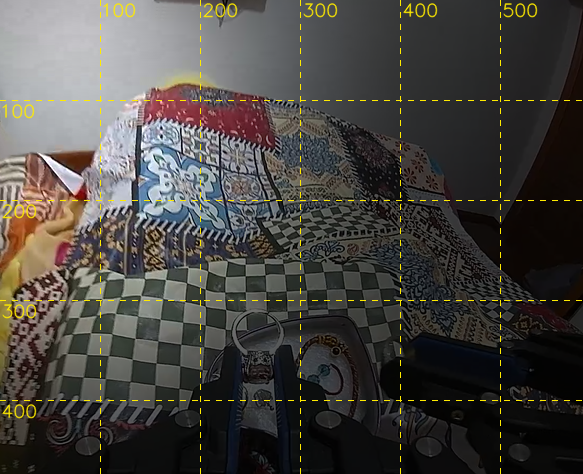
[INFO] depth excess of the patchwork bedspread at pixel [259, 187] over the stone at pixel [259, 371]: 36.8 cm
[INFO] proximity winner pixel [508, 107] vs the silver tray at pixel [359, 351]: the silver tray at pixel [359, 351]
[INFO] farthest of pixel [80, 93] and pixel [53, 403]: pixel [80, 93]
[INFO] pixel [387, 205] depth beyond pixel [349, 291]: 34.9 cm
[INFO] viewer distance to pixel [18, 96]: 89.1 cm
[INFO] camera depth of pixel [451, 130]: 157.2 cm
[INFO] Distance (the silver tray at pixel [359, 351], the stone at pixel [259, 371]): 8.8 cm
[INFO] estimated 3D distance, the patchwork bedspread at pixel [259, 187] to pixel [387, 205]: 24.7 cm
